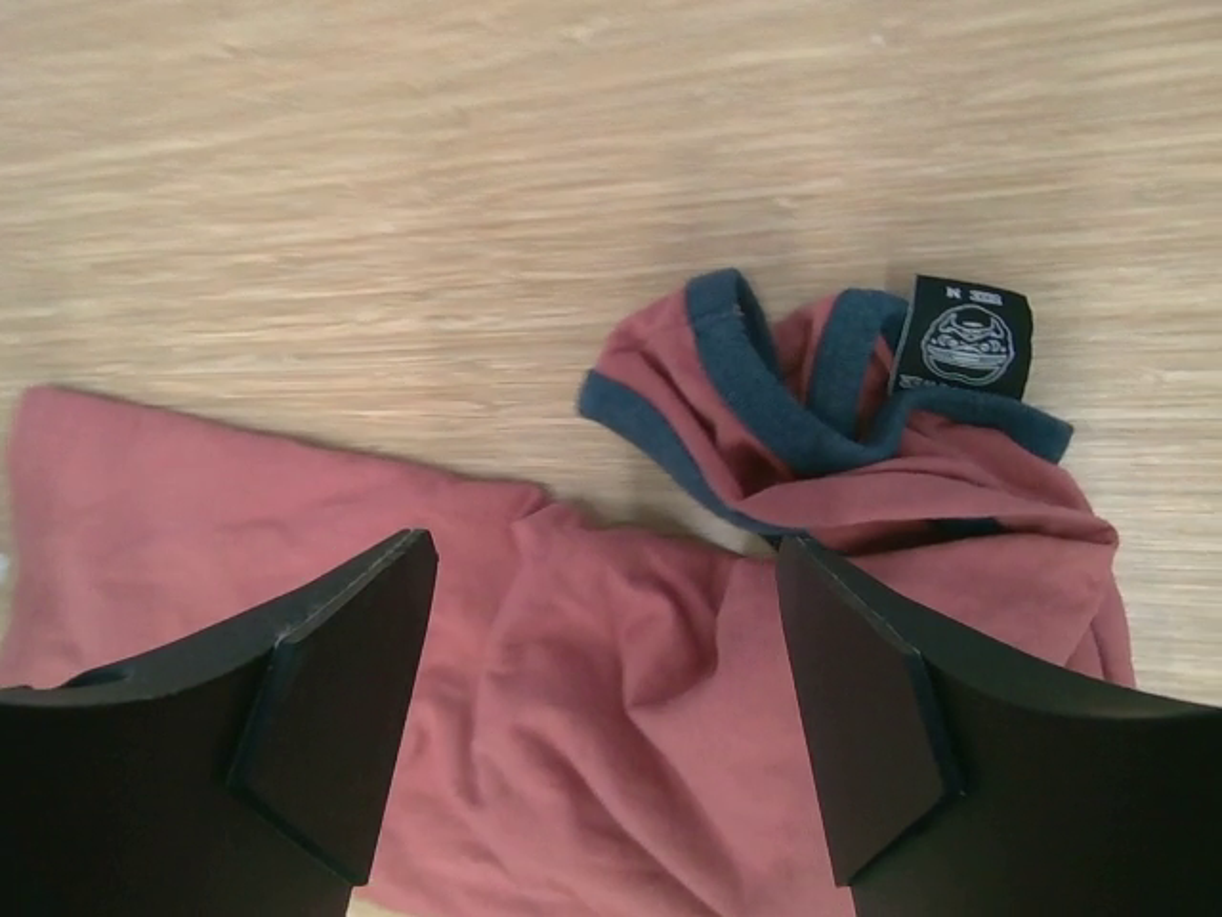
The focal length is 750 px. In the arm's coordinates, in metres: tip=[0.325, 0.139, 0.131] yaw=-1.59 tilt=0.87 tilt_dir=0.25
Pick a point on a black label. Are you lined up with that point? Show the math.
Black label: at (970, 339)
Spot straight below the gripper: (694, 499)
Error right in the image ≈ 0.082 m
Error up in the image ≈ 0.051 m
Image right, in the arm's axes = (cos(yaw), sin(yaw)) = (cos(-1.59), sin(-1.59)) = (-0.019, -1.000)
Image up, in the arm's axes = (-sin(yaw), cos(yaw)) = (1.000, -0.019)
Move = error right × image right + error up × image up = 0.082 × (-0.019, -1.000) + 0.051 × (1.000, -0.019) = (0.049, -0.083) m
New position = tip + move = (0.325, 0.139) + (0.049, -0.083) = (0.374, 0.056) m
Length of the move = √(0.049² + (-0.083)²) = 0.096 m
Lined up (within 0.02 m)? 0.096 ≥ 0.02, so no
